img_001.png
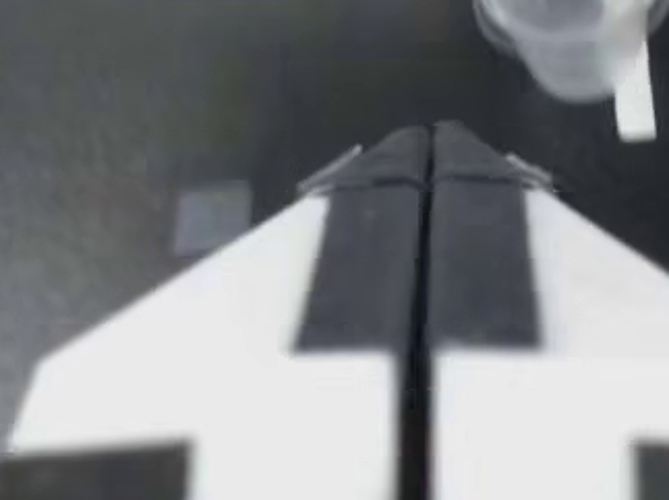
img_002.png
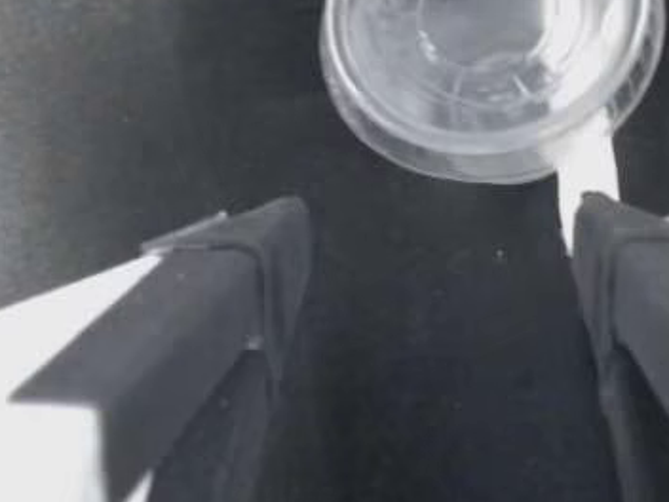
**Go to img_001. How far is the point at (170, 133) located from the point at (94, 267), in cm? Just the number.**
4.3

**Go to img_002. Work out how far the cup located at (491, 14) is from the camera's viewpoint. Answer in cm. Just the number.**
17.5

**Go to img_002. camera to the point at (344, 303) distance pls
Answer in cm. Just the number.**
19.0

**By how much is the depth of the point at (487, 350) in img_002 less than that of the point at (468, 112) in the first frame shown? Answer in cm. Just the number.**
15.1

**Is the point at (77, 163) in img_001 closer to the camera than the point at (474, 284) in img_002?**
No.

